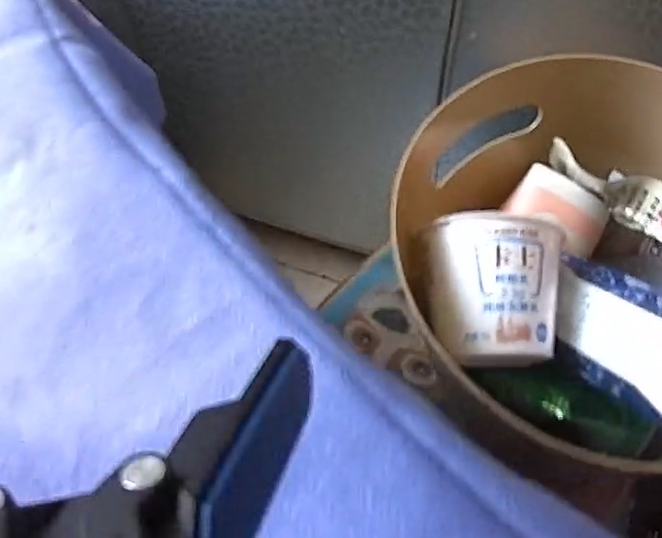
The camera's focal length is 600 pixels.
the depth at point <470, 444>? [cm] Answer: 15.5 cm
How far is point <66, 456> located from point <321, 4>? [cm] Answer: 45.9 cm
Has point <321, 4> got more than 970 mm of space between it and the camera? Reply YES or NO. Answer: NO
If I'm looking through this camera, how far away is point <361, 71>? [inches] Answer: 21.9 in
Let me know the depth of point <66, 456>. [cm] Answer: 14.9 cm
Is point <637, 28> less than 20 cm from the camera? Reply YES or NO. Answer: NO
